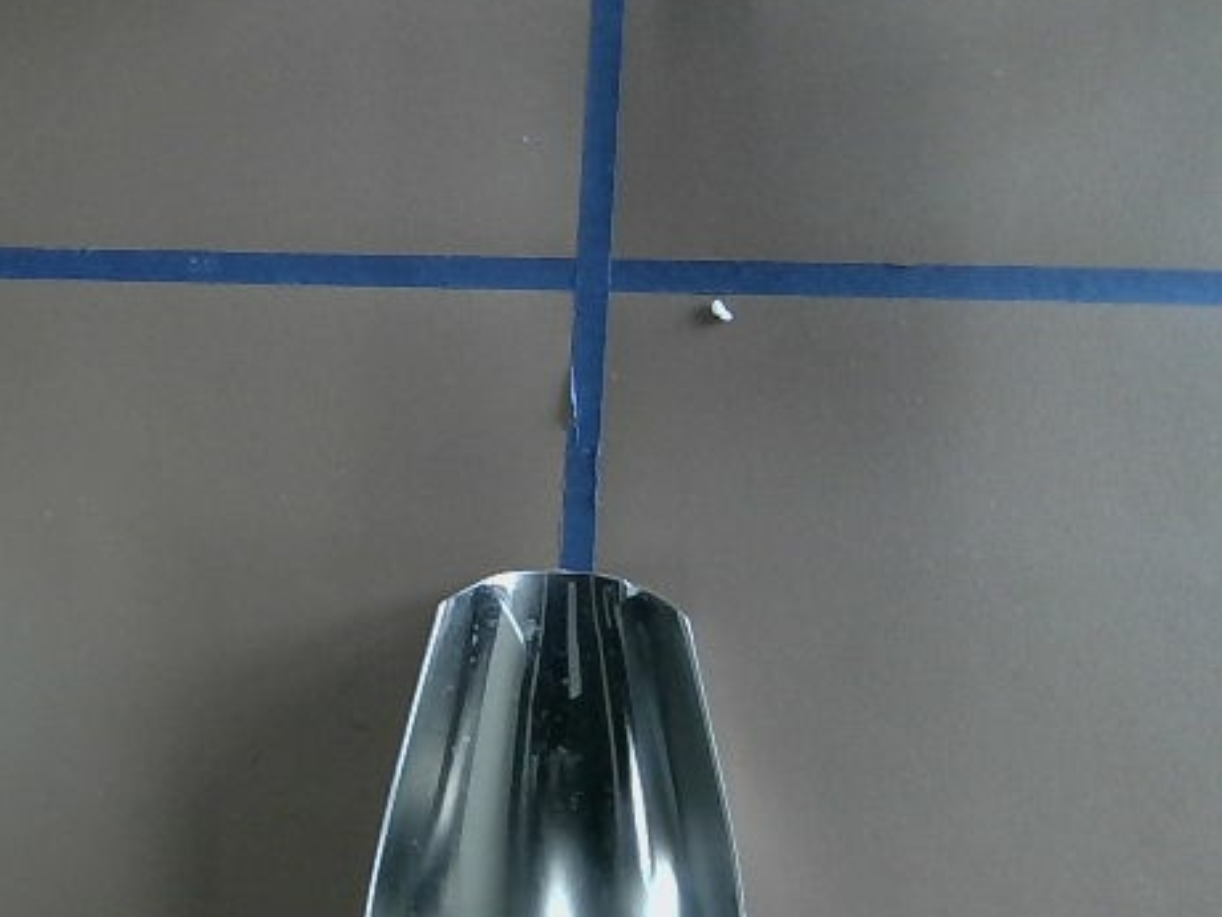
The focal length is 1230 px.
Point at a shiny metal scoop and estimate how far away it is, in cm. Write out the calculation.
Location: (556, 905)
Endpoints: (373, 882), (737, 882)
Size in the image = 737 − 373 = 364 px
Real size ≈ 9.7 cm
Distance = focal length × real size ÷ size in the image = 1230 × 9.7 ÷ 364 = 32.8 cm
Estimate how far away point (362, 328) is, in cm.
37.4
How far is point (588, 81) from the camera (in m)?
0.372
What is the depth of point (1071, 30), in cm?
35.7
